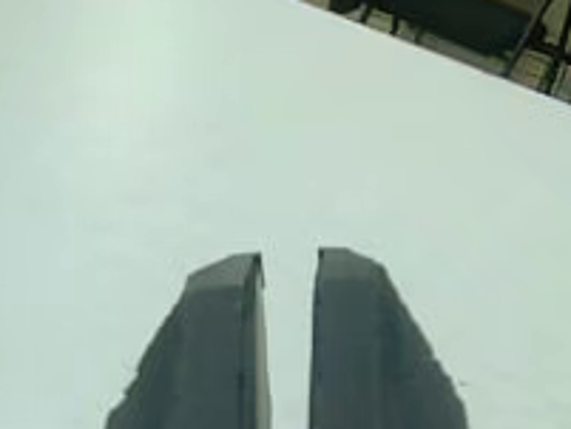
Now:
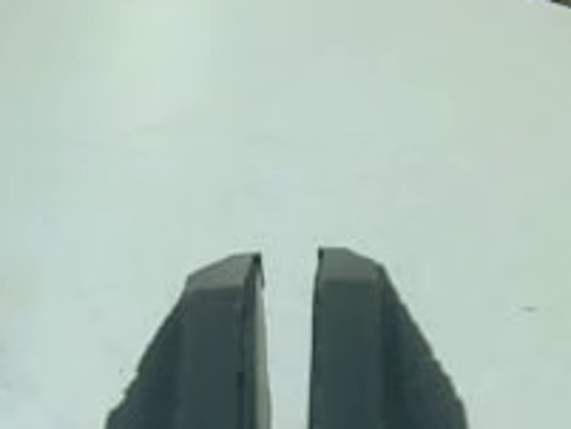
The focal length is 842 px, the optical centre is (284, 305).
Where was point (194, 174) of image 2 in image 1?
[156, 248]
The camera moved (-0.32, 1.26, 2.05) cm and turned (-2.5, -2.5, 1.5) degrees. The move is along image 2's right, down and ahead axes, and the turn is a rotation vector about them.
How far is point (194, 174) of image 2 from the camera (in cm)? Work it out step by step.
Same point in image 1: (156, 248)
Lens distortion: small
Corrected for the turn = (156, 248) rotated by (2.5, 2.5, -1.5) degrees = (191, 214)
Parallax in y = 214 - 174 = 40 px
Pixels from centre = 214 - 305 = -91 px
Depth = (focal length · move down - pixels from centre · move ahead) / parallax = (842 · 1.26 - (-91) · 2.05) / 40 = (1060.92 - (-186.55)) / 40 = 1247.47 / 40 = 31.2 cm
